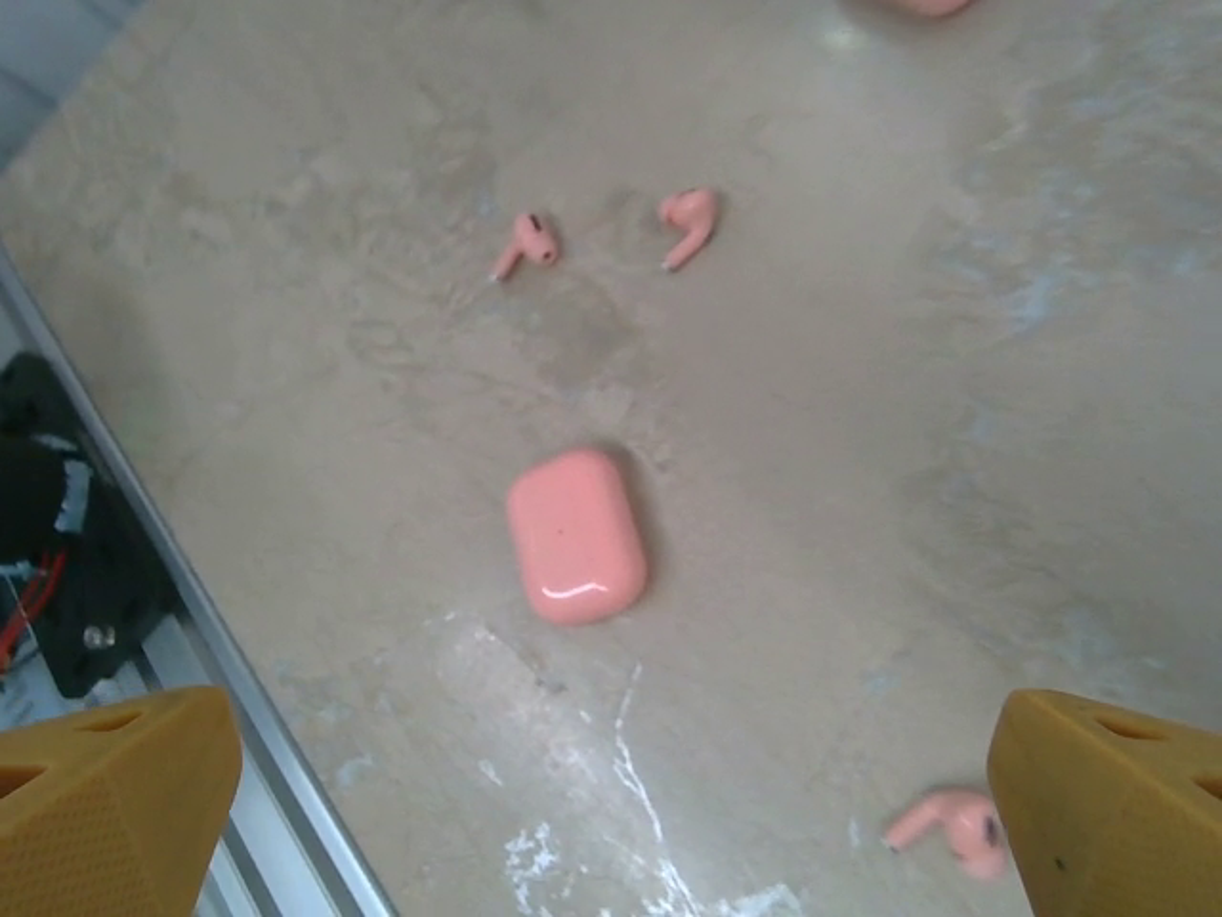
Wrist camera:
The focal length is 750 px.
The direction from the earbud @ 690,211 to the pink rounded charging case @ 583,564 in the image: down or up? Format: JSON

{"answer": "down"}

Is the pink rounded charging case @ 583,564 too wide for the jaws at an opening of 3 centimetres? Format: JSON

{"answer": true}

